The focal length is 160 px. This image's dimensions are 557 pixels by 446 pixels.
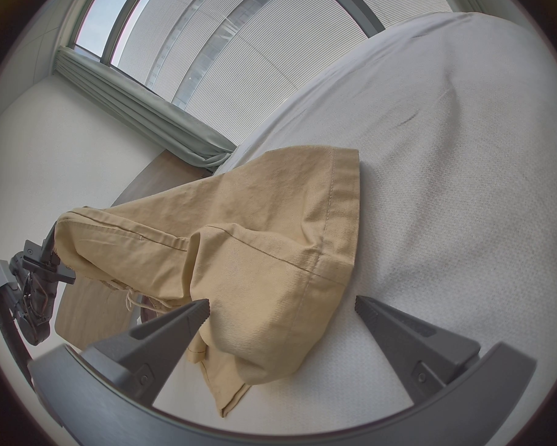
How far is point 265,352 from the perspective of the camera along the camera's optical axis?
0.07 m

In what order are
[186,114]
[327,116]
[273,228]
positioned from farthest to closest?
1. [186,114]
2. [327,116]
3. [273,228]

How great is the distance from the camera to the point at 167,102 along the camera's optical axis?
0.85 meters

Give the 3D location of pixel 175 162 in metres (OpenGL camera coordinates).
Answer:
(-0.828, 0.485, -1.095)

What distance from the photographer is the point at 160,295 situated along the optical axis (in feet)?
0.47

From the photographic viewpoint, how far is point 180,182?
3.505ft

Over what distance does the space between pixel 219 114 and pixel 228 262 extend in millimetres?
1317

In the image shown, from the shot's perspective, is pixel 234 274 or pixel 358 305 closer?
pixel 358 305

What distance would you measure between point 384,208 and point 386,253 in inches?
1.17

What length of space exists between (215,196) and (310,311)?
0.657 ft

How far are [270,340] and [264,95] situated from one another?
4.190ft

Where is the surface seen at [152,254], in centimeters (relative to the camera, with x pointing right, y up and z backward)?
(-15.3, -3.9, -16.1)

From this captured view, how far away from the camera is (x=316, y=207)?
10.1 centimetres

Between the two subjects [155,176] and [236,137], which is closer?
[155,176]

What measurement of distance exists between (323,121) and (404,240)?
0.23m

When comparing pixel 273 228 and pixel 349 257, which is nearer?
pixel 349 257

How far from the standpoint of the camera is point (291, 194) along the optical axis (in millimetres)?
131

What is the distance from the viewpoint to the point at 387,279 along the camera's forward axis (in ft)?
0.23

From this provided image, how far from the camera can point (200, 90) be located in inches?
34.67

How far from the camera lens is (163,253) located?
0.550ft

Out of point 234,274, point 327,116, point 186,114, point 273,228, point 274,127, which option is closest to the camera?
point 234,274

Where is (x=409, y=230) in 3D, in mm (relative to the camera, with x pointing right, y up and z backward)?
(72, -4, -72)

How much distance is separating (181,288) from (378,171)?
8.46 inches
